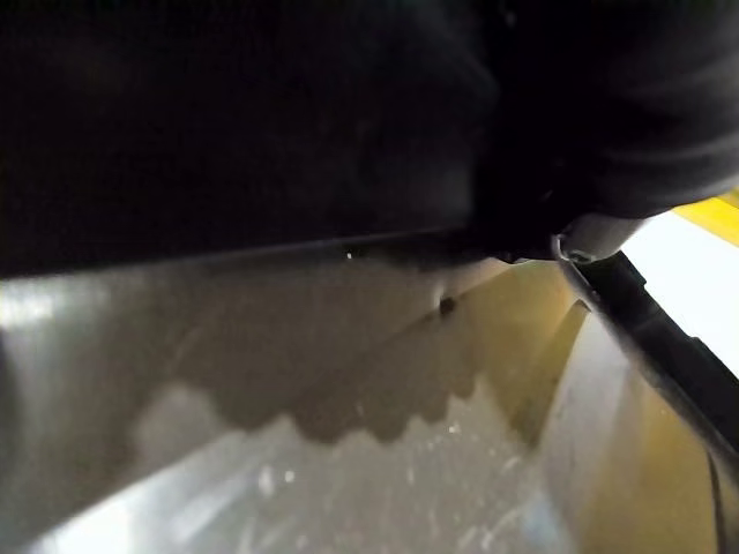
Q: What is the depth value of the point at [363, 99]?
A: 0.067 metres.
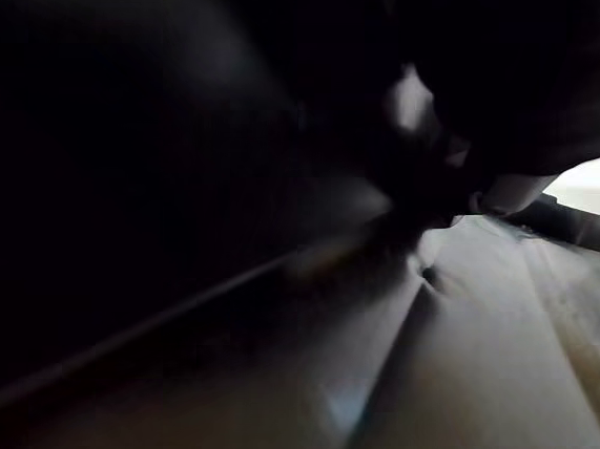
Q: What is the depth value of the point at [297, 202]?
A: 0.066 metres.
